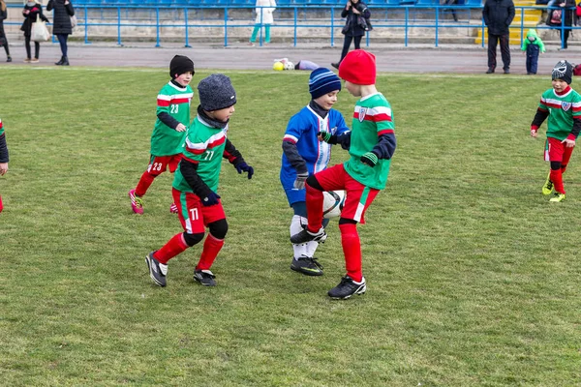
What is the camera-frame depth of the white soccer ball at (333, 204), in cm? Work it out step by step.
Opposite edges: (333, 190), (333, 218)
Physical size across the view: about 21.3 cm
Size in the image = 218 - 190 = 28 px
Focal length: about 900 px
Depth = focal length * physical size / size in the image = 900 * 21.3 / 28 = 684.6 cm
